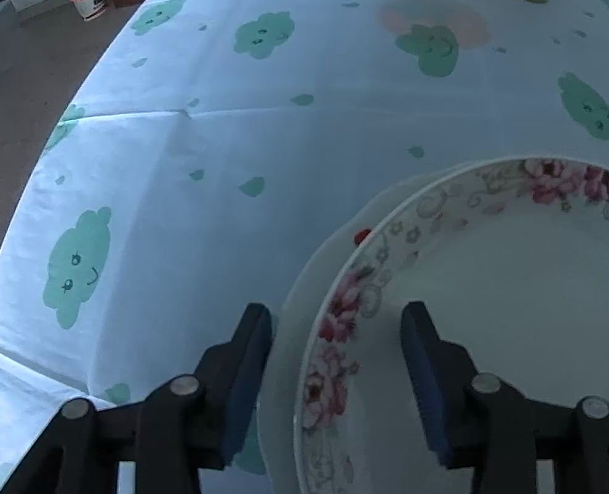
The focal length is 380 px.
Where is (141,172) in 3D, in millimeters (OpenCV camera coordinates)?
(-94, -41, 199)

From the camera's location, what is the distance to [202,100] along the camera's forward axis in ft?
0.72

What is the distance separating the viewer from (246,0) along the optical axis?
10.87 inches

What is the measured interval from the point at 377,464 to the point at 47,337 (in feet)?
0.55

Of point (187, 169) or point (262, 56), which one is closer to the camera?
point (187, 169)

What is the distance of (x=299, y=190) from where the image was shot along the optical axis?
0.18 metres

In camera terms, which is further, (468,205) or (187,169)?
(187,169)

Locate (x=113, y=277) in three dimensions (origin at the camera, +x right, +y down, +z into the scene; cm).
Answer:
(-9.5, 1.7, 17.2)

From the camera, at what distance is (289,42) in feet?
0.78

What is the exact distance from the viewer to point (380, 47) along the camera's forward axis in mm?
226

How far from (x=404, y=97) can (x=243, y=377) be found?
0.590 feet

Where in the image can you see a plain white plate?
(294,290)

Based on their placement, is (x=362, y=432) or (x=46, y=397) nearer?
(x=362, y=432)

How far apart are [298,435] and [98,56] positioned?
7.446ft

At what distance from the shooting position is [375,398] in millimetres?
116

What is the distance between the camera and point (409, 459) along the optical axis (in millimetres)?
109

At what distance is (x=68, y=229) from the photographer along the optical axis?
0.19 meters

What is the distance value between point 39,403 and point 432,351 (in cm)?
18.5
